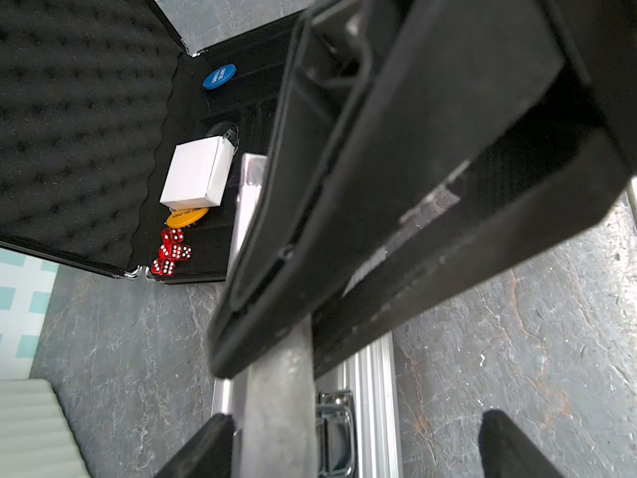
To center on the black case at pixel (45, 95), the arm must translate left.
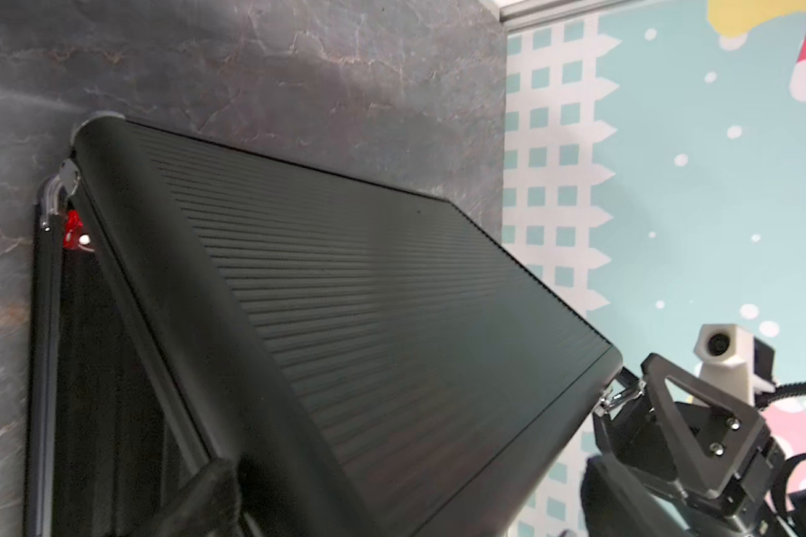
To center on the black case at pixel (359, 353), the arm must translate left.
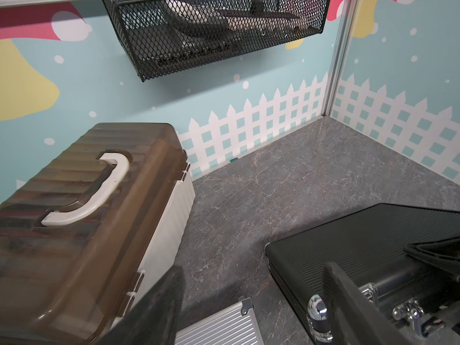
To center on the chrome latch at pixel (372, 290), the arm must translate right.
